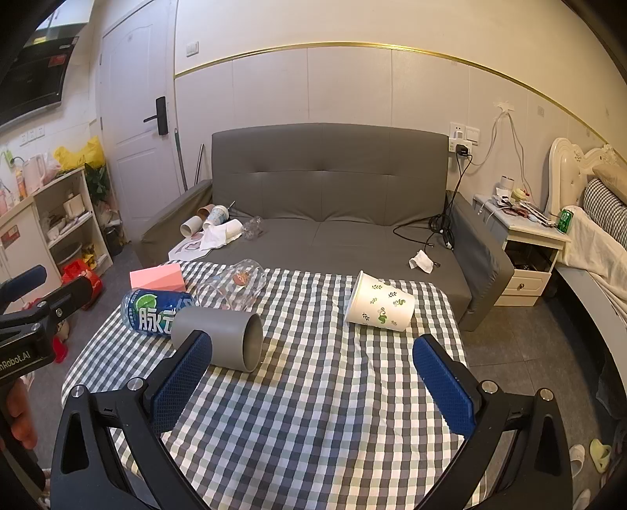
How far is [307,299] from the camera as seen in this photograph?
379 millimetres

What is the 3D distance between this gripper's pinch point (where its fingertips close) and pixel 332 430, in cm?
15.7

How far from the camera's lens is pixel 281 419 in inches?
8.57

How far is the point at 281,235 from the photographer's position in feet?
3.28

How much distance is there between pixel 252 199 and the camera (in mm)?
1144

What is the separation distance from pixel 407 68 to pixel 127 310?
1.31 meters

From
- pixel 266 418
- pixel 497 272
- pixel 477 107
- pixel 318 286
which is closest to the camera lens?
pixel 266 418

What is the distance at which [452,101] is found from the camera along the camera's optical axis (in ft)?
2.69

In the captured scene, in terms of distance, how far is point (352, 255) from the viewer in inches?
33.93

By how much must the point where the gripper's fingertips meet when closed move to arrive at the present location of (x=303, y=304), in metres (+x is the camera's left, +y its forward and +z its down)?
(0.018, 0.240, 0.026)

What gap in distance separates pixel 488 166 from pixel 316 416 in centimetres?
134.3

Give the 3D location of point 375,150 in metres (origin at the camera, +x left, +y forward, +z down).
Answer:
(-0.272, 0.958, -0.497)

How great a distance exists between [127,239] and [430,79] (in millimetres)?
2504

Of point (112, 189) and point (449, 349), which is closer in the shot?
point (449, 349)

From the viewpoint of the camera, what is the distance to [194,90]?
3.220ft

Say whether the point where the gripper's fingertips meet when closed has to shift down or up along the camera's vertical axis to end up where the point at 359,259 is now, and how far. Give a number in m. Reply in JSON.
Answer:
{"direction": "up", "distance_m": 0.049}

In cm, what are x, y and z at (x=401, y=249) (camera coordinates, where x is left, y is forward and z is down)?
(-33.6, 88.6, -5.3)

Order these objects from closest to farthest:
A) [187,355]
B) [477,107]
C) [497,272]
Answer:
[187,355] < [497,272] < [477,107]

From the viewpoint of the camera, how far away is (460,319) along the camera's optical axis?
735 millimetres

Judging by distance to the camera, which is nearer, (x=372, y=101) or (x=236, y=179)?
(x=372, y=101)

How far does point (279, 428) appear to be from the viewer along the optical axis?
20.8cm

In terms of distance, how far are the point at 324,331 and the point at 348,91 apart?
42.55 inches

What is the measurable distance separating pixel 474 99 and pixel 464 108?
0.287ft

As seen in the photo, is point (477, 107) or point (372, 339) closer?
point (372, 339)

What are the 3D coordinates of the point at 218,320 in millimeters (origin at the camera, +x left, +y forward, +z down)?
(107, 250, 64)

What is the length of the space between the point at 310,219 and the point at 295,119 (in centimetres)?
51.0

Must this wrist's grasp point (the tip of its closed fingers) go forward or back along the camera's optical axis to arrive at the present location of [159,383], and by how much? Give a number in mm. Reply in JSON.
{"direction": "back", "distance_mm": 68}
